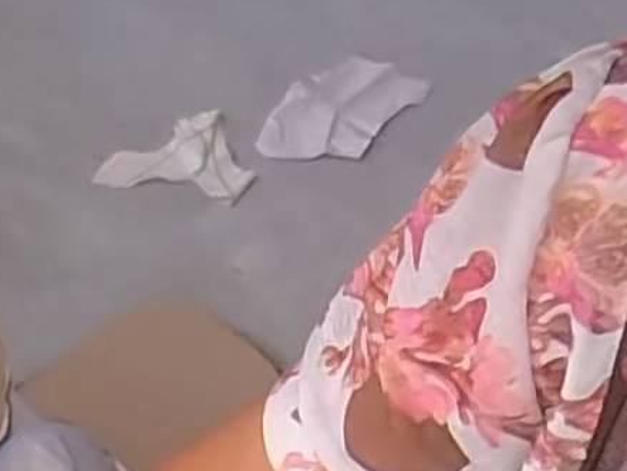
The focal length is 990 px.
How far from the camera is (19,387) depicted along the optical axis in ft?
3.363

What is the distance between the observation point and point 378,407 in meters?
0.303

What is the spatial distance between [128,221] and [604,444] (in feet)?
3.294

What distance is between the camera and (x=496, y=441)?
28.0 centimetres

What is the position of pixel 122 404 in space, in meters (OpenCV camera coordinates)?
(-0.210, 0.186, 1.079)

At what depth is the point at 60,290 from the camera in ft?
3.696

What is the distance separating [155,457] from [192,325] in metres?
0.150

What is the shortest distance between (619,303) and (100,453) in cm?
79.0

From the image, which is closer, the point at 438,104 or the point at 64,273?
the point at 64,273

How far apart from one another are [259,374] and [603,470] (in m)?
0.886

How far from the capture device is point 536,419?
0.904 ft

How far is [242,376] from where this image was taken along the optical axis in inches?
43.89

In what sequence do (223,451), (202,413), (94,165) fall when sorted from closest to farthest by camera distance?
(223,451) < (202,413) < (94,165)

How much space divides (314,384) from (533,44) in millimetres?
1414

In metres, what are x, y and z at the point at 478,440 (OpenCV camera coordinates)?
(0.047, 0.059, 0.281)

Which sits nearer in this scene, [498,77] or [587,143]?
[587,143]

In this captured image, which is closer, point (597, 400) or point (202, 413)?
point (597, 400)

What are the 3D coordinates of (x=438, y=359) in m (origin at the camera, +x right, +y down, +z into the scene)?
(0.036, 0.036, 0.285)

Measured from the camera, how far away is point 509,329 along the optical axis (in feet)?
0.855

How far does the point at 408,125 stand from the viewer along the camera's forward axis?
4.353 ft

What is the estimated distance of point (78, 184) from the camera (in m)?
1.203

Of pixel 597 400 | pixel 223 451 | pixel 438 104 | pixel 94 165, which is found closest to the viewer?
pixel 597 400

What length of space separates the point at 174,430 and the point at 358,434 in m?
0.821
